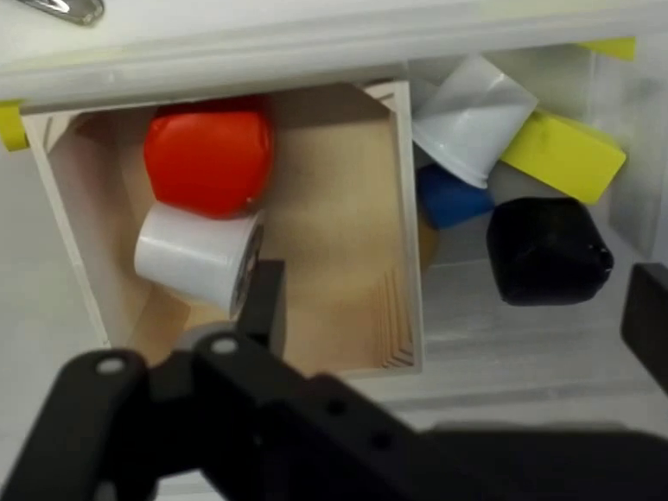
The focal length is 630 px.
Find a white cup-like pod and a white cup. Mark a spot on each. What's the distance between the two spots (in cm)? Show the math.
White cup-like pod: pixel (196, 250), depth ≈ 26.1 cm
White cup: pixel (469, 119), depth ≈ 26.6 cm
Gap across the image ≈ 12.6 cm
Depth gap = 26.6 − 26.1 = 0.5 cm
Straight-line distance = √(gap across the image² + depth gap²) = √(12.6² + 0.5²) = 12.6 cm
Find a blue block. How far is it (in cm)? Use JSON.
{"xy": [454, 201], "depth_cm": 31.6}
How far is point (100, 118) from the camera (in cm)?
26.3
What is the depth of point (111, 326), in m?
0.26
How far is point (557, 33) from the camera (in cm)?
18.6
